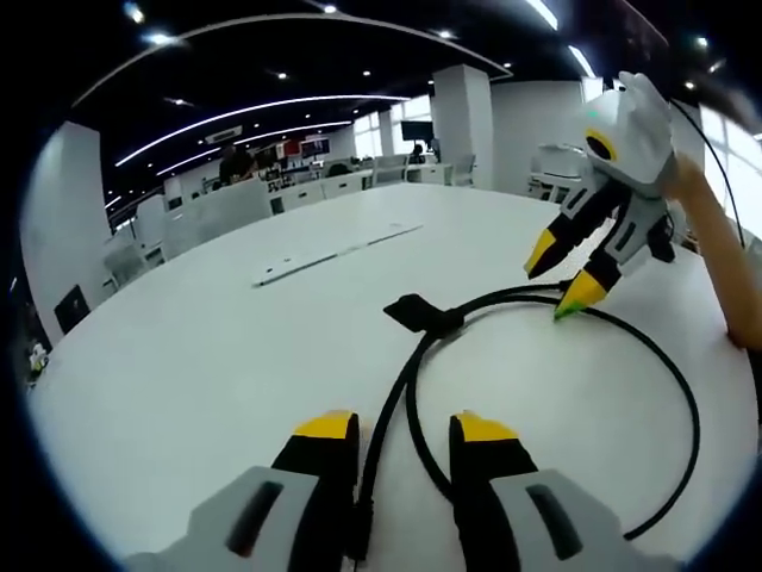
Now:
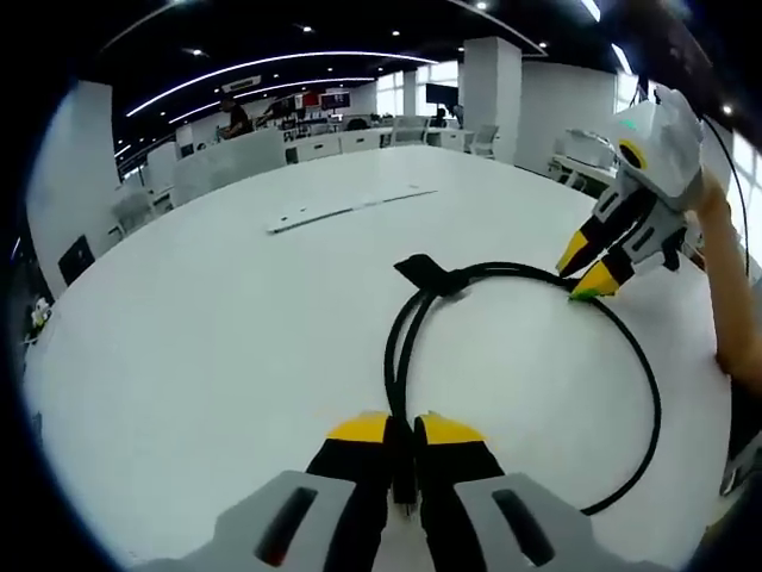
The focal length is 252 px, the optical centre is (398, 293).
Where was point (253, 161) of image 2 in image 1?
[238, 213]
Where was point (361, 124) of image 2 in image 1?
[342, 169]
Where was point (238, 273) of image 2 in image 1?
[227, 328]
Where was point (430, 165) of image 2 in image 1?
[412, 201]
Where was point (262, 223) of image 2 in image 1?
[248, 275]
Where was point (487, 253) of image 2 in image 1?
[478, 283]
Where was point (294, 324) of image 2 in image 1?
[285, 379]
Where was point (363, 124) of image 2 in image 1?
[344, 169]
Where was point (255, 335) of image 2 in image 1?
[246, 392]
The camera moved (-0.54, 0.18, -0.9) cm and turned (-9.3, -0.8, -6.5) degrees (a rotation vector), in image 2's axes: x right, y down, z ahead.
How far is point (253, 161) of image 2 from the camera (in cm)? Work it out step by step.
In image 1: (238, 213)
Lens distortion: too large to triangulate
Estimated depth ≈ 72.5 cm
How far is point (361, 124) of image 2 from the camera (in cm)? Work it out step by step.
In image 1: (342, 169)
Lens distortion: too large to triangulate
Estimated depth ≈ 299.8 cm
